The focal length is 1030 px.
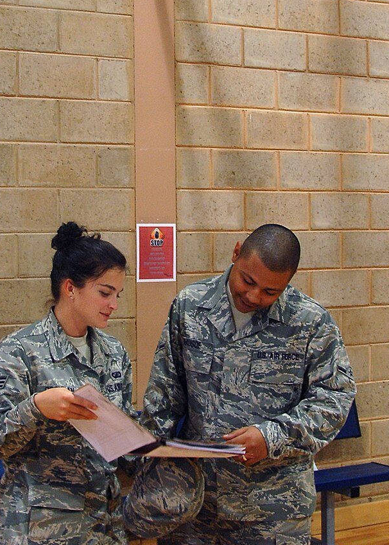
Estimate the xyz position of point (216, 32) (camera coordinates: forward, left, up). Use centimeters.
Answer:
(514, -10, 120)

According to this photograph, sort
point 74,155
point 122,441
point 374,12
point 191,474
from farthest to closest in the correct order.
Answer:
1. point 374,12
2. point 74,155
3. point 191,474
4. point 122,441

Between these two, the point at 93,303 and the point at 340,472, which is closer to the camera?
the point at 93,303

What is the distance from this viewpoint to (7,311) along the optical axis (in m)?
4.53

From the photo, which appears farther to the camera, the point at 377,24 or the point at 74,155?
the point at 377,24

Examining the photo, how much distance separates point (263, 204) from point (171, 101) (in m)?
0.74

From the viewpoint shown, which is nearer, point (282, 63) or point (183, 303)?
point (183, 303)

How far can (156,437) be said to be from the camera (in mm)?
2752

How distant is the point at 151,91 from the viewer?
489cm

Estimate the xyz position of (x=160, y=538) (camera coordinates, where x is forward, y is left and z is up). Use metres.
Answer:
(2.90, 0.10, -0.75)

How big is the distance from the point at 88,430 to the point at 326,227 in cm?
346

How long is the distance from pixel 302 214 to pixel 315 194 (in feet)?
0.44

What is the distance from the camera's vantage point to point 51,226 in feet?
15.2

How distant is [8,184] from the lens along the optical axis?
4.52m

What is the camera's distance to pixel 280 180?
5.36m

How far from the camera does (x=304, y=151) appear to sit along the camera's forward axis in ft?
17.8

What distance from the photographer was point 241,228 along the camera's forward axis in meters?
5.21

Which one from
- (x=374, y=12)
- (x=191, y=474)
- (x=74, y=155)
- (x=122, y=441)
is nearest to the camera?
(x=122, y=441)

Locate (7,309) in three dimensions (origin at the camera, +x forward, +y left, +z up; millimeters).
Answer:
(4534, 836, -166)

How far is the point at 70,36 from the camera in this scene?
4.68m

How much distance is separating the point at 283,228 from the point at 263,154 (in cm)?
268

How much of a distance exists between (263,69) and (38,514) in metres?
3.40

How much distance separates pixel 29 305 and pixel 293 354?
204 centimetres
